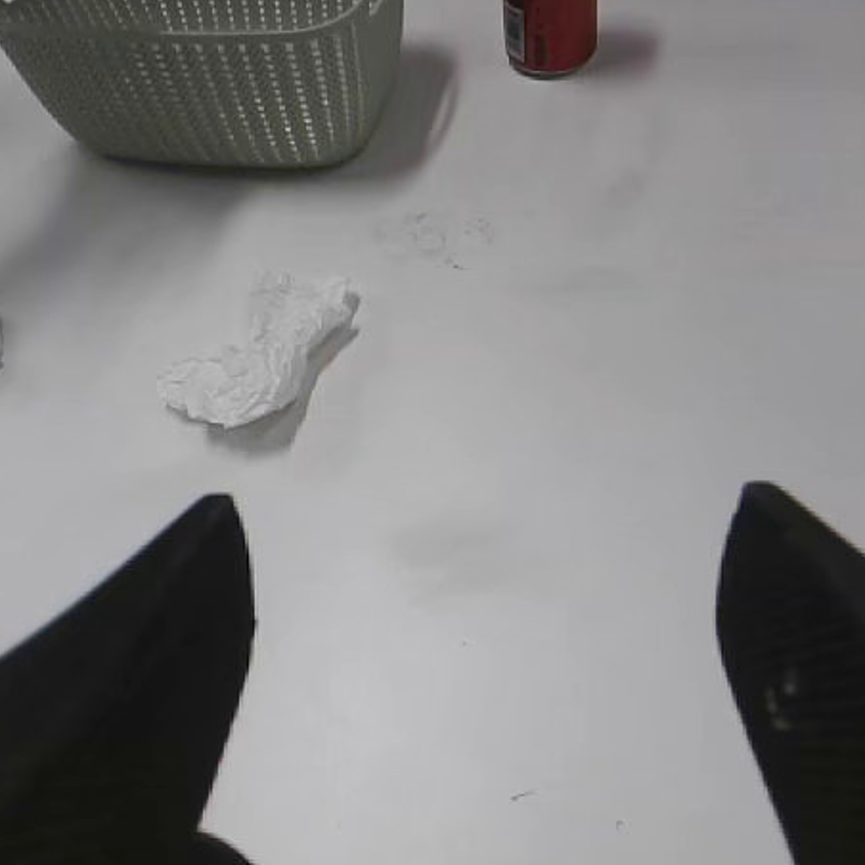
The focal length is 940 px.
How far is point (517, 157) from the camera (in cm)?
50.9
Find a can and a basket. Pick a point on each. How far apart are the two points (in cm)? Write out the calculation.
Can: at (550, 4), depth ≈ 52.0 cm
Basket: at (209, 44), depth ≈ 44.0 cm
Difference in the image plane ≈ 17.1 cm
Depth difference = 52.0 - 44.0 = 8.0 cm
Straight-line distance = sqrt(difference in the image plane^2 + depth difference^2) = sqrt(17.1^2 + 8.0^2) = 18.9 cm
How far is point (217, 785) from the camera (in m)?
0.306
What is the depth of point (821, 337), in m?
0.414
